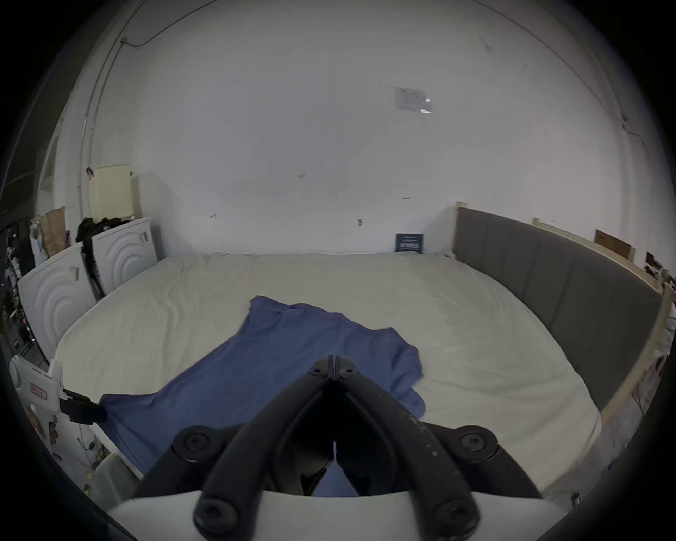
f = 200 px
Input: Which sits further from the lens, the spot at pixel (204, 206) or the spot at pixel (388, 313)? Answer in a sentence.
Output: The spot at pixel (204, 206) is the farther one.
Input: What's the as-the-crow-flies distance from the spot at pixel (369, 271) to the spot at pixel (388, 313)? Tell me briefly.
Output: 32.4 cm or so.
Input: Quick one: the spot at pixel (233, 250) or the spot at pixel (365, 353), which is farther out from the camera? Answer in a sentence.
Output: It would be the spot at pixel (233, 250).
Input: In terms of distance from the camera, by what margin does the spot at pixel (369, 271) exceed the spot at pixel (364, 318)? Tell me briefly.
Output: Just about 31.8 cm.
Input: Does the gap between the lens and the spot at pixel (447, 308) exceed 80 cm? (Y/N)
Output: N
